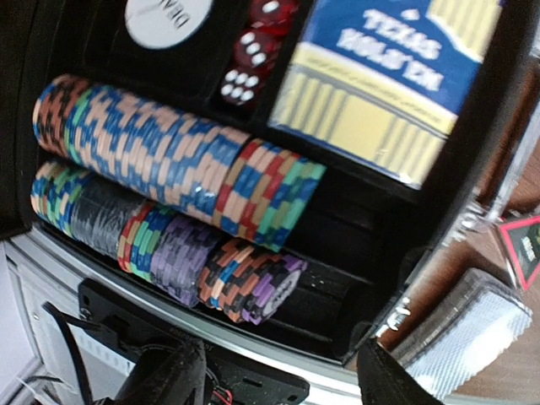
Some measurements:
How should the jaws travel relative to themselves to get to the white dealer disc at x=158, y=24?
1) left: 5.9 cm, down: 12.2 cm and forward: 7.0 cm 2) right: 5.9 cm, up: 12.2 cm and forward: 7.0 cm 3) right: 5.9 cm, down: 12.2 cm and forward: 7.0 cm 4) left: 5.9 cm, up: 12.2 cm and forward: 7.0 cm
4
